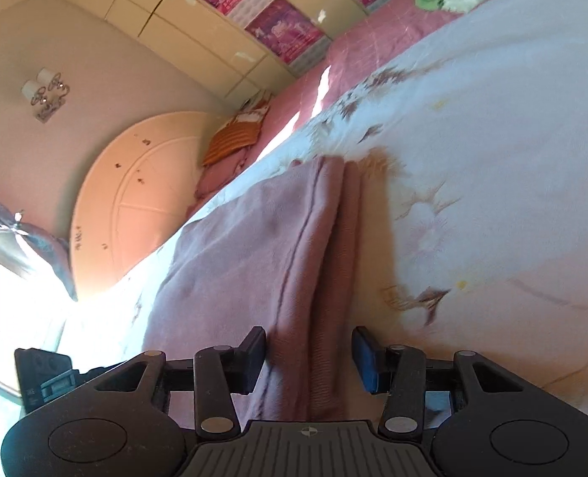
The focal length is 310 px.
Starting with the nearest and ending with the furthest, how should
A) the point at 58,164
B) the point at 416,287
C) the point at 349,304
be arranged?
1. the point at 416,287
2. the point at 349,304
3. the point at 58,164

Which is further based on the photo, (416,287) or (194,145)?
(194,145)

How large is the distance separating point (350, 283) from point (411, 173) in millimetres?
73

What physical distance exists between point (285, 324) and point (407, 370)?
66 millimetres

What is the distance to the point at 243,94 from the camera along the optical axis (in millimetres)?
2373

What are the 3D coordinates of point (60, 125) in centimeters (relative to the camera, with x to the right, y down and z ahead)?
(-134.8, -67.5, 134.9)

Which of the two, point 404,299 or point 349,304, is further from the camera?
point 349,304

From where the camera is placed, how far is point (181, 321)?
0.22m

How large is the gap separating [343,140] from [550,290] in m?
0.20

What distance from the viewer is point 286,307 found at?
139mm

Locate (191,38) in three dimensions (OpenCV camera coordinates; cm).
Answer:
(-80.4, -156.0, 198.6)

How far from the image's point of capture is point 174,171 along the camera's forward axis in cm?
176.4

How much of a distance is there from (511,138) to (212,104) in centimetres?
254.9

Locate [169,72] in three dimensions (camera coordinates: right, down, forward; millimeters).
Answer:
(-998, -1333, 2107)

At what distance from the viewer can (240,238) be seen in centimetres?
21.6

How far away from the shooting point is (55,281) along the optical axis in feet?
3.75

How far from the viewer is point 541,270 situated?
8.8 centimetres

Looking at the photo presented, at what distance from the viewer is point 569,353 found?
0.07 metres

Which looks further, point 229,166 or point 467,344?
point 229,166

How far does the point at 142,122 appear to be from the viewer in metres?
1.71

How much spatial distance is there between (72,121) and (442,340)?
6.657 ft

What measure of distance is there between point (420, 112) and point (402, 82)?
0.05 meters

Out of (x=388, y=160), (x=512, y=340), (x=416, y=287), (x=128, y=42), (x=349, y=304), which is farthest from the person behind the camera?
(x=128, y=42)
